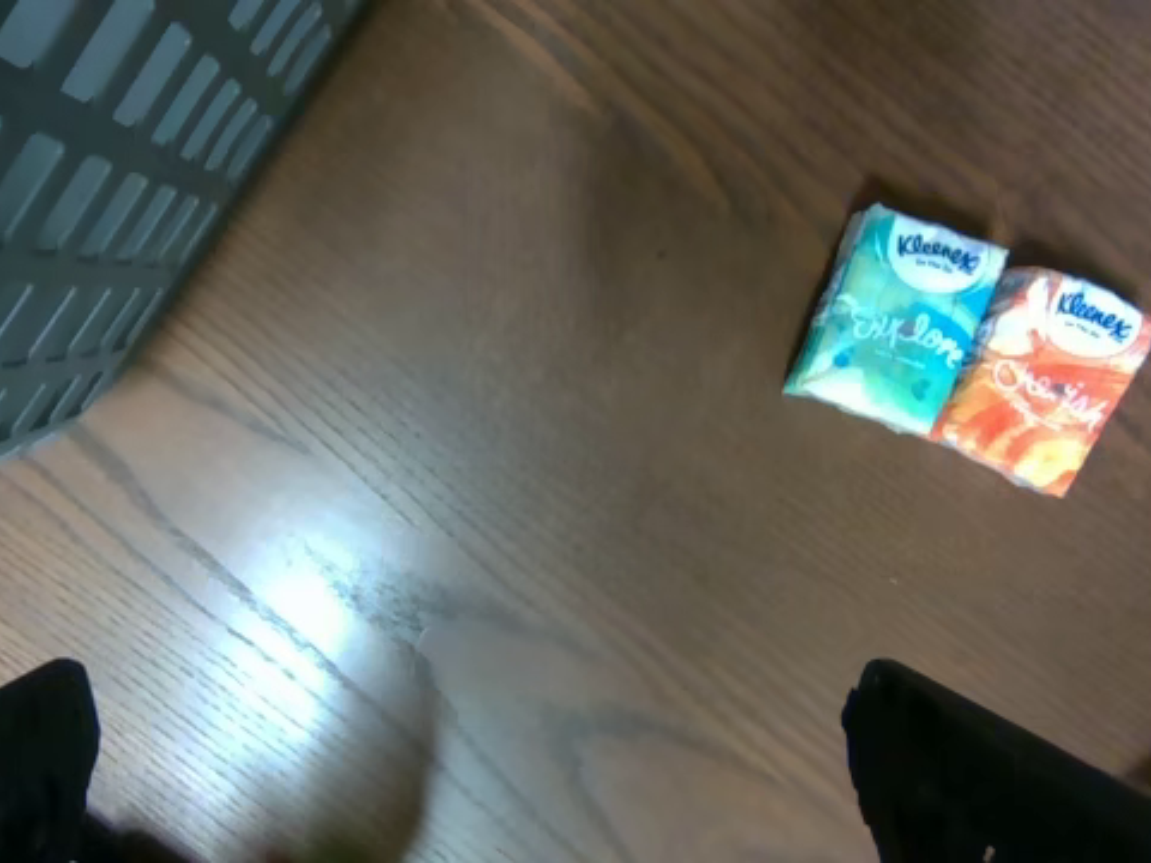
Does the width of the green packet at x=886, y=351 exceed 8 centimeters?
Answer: No.
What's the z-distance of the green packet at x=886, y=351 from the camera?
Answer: 0.28 meters from the camera.
